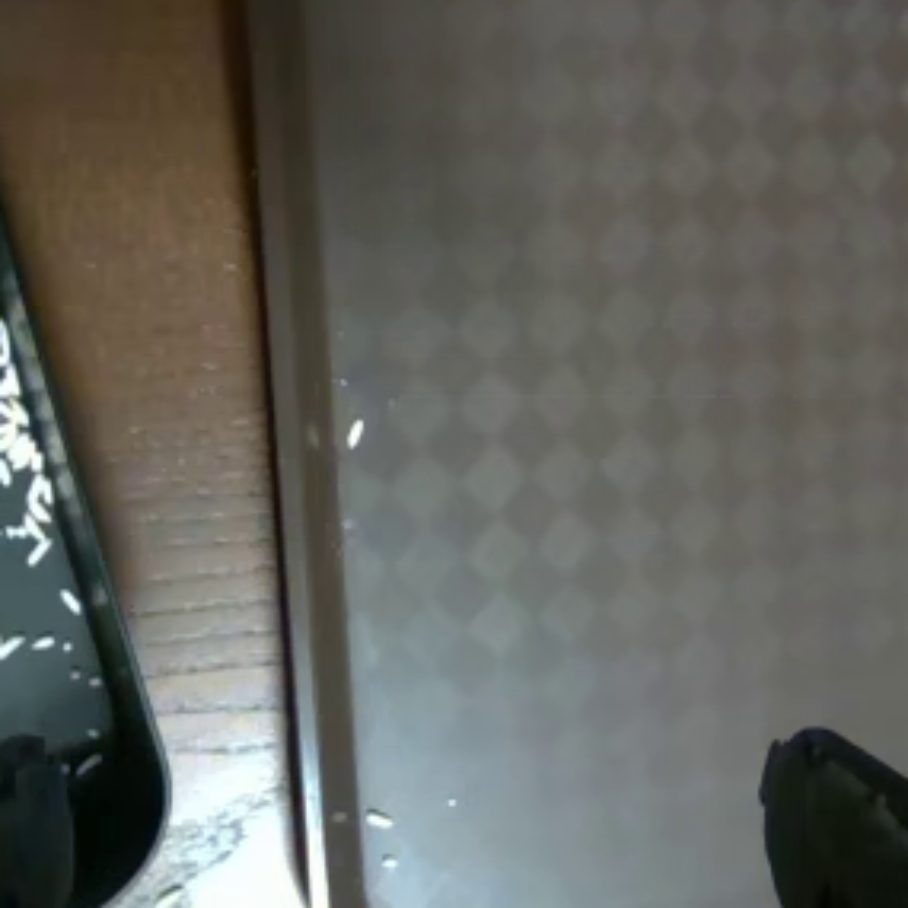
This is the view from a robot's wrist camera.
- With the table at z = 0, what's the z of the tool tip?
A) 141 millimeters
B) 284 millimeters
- A)
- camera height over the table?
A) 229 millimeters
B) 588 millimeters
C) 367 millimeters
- A)
